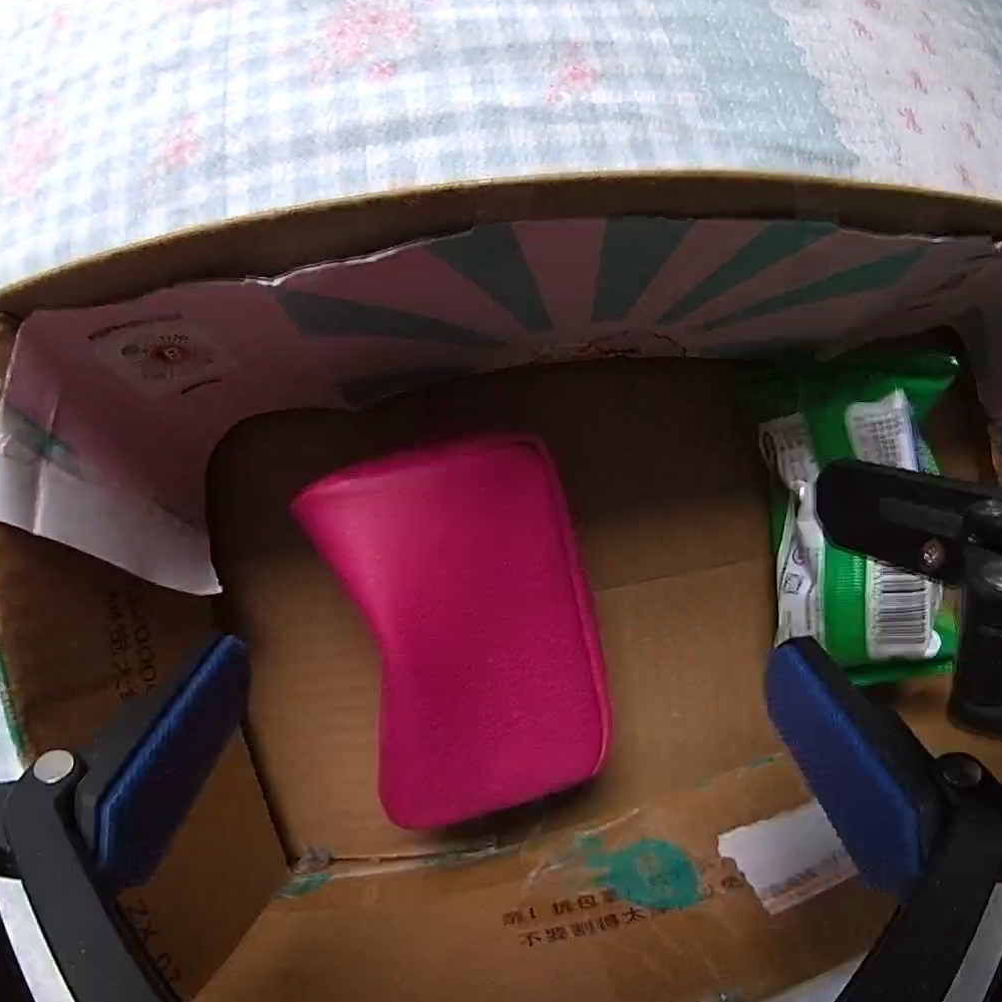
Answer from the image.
Input: Is the x-value of the magenta leather pouch larger than that of the pack in the image?
Output: no
Input: Scanning the image left to right, which of the pack or the magenta leather pouch would the arm reach last?
Output: the pack
